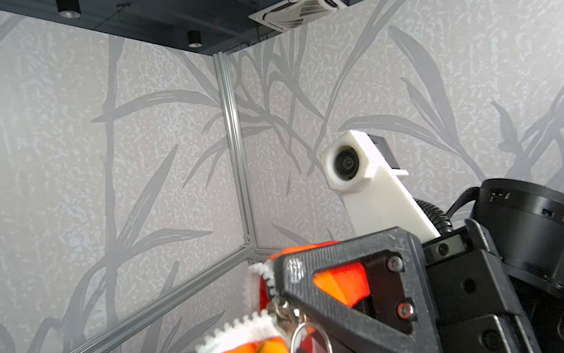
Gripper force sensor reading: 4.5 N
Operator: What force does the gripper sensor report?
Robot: 4.5 N
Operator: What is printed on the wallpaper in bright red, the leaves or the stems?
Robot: The leaves and stems on the wallpaper are grey rather than bright red.
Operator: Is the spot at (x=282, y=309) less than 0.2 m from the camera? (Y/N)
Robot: Y
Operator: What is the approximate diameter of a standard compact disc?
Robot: About 12 centimetres
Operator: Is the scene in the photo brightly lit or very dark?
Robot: The scene is brightly lit.
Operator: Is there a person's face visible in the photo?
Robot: No, there is not.
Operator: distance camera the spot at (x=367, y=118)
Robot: ~0.739 m
